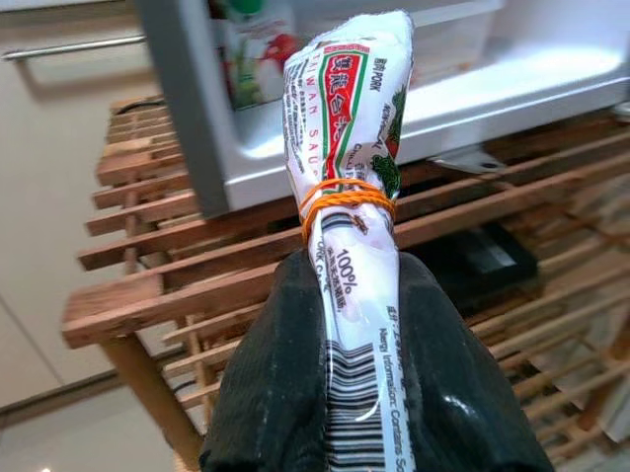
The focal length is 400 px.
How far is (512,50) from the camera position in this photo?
0.387 meters

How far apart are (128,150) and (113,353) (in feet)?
0.802

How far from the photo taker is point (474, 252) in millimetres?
449

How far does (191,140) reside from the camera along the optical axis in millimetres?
251

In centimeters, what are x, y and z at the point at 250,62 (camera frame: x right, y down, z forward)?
(-5.4, -14.6, 33.9)

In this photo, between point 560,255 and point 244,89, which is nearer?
point 244,89

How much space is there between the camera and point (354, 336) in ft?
0.219

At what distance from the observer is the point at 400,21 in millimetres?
116

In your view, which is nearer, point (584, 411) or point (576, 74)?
point (576, 74)

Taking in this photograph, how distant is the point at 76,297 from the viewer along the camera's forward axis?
0.225m

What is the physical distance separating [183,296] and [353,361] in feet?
0.603

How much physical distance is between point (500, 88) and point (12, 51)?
610 millimetres

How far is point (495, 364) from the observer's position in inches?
2.39

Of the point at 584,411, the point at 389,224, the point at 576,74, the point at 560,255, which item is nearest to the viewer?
the point at 389,224

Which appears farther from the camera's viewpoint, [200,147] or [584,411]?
[584,411]

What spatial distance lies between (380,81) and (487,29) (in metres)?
0.360

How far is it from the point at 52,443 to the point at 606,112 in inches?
42.87

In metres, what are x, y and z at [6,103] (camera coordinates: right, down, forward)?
(-0.436, -0.188, 0.568)

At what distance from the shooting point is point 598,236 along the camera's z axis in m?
0.512

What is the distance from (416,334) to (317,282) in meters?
0.022

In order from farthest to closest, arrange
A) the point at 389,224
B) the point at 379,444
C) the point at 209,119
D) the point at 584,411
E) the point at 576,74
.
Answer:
the point at 584,411
the point at 576,74
the point at 209,119
the point at 389,224
the point at 379,444

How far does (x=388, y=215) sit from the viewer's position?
0.089m

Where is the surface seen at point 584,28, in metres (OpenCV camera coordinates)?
(0.254, -0.197, 0.375)
